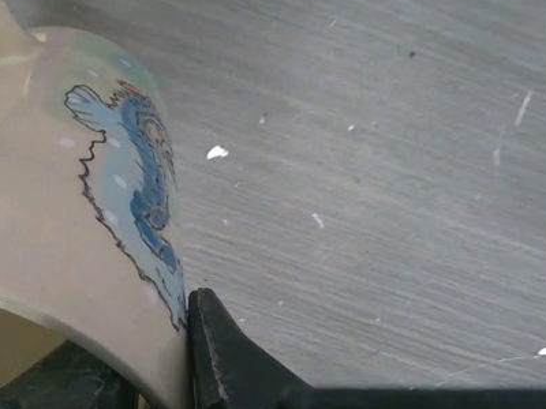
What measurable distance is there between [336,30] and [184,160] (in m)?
0.096

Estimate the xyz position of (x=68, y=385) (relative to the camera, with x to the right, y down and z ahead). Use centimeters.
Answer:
(-2.8, 2.5, 7.8)

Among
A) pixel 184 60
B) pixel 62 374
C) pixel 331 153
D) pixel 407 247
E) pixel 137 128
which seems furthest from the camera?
pixel 407 247

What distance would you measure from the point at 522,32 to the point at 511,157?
6.2cm

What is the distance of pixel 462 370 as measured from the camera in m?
0.364

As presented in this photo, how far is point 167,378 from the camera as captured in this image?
9.1 cm

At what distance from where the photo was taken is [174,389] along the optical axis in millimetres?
93

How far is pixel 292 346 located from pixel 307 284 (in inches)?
1.58

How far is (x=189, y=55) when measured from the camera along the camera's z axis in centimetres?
28.5

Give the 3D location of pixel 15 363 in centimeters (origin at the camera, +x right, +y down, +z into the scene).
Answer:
(-6.7, 4.2, 14.5)

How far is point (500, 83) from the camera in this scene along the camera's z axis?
31.3 centimetres

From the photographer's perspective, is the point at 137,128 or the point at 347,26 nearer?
the point at 137,128

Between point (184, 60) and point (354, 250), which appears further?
point (354, 250)

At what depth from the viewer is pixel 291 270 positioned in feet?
1.077

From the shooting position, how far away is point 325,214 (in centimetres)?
32.1

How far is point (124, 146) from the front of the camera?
0.126 m

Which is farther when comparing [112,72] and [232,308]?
[232,308]

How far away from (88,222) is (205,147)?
0.676 feet

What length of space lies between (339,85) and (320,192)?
0.055 m

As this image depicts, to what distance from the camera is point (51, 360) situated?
0.288 feet

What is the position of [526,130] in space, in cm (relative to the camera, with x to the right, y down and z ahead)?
(12.5, -3.7, 32.3)

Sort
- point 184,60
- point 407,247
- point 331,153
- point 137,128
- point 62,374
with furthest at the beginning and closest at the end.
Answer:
point 407,247, point 331,153, point 184,60, point 137,128, point 62,374

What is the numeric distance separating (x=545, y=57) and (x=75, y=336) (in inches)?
11.63
